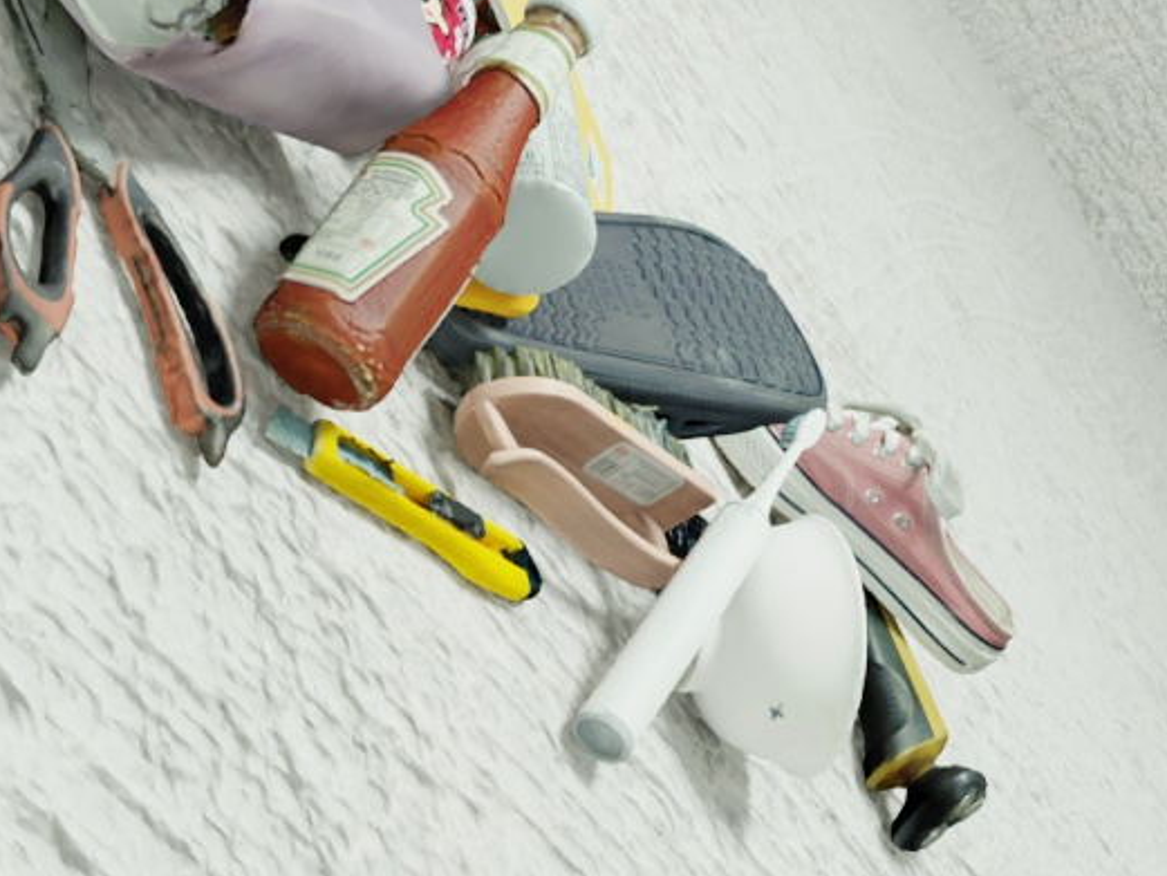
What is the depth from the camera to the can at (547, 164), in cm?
90.8
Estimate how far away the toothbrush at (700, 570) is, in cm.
89.6
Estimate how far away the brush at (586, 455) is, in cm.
88.8
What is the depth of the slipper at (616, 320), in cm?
98.0
